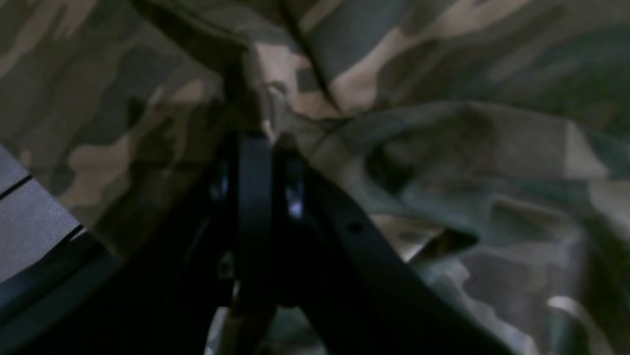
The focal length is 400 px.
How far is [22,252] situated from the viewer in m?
0.886

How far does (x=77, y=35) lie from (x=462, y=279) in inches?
6.55

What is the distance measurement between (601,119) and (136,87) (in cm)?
16.2

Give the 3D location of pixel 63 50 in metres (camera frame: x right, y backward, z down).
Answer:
(-0.094, -0.141, -0.048)

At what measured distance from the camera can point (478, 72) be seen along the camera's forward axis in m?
0.140

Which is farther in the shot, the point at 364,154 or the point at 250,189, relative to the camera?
the point at 364,154

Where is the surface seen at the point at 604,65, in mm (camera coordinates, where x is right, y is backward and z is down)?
(92, -142, -36)

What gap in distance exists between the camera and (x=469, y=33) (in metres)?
0.137

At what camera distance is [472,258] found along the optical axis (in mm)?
149

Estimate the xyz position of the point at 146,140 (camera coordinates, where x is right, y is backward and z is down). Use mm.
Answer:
(-66, -149, -14)

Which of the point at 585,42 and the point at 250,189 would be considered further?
the point at 585,42

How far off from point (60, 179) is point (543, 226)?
0.181 meters

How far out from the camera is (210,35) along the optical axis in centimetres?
13.9

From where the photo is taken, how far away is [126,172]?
0.151 m

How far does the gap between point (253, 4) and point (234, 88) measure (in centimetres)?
3.0

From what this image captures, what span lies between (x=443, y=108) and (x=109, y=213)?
131 mm

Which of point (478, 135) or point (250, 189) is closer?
point (250, 189)

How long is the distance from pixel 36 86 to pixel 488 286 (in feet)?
0.605

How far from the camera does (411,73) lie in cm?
14.1

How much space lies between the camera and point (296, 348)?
14.7 cm

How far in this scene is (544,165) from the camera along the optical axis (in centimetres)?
14.3
